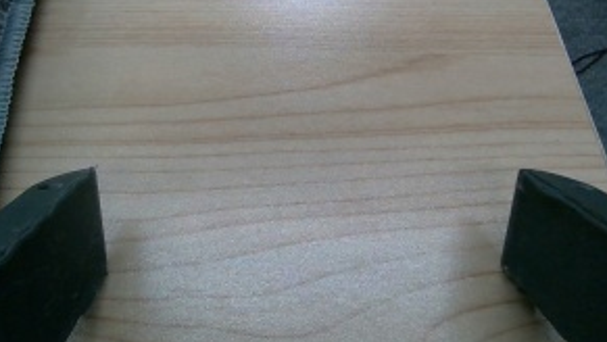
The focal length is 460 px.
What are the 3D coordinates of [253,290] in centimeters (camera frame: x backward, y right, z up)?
(-9.7, -1.1, -2.6)

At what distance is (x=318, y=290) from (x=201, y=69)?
0.219ft

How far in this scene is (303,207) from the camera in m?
0.11

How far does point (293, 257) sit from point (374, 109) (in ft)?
0.15

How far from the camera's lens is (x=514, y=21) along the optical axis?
140 mm

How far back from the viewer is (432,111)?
0.12m

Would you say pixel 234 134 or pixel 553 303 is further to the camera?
pixel 234 134

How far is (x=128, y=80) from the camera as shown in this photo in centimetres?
12.0

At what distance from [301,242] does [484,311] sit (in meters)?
0.04

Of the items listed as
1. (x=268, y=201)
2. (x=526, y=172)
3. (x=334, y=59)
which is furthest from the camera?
(x=334, y=59)

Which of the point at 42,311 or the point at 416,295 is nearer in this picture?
the point at 42,311

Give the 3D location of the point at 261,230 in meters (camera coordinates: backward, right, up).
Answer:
(-0.103, -0.010, -0.014)

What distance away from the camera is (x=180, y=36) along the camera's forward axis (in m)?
0.13

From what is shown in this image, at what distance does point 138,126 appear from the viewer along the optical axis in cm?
11.3

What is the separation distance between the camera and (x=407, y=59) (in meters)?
0.13

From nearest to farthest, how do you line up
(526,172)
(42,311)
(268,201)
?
(42,311) → (526,172) → (268,201)

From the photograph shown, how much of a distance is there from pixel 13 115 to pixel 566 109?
146mm

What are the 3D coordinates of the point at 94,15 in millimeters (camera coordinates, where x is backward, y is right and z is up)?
(-129, -62, 46)

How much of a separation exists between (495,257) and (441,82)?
49mm

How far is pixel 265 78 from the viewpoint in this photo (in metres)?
0.12

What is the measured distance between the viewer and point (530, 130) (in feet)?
0.40

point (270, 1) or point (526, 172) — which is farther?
point (270, 1)
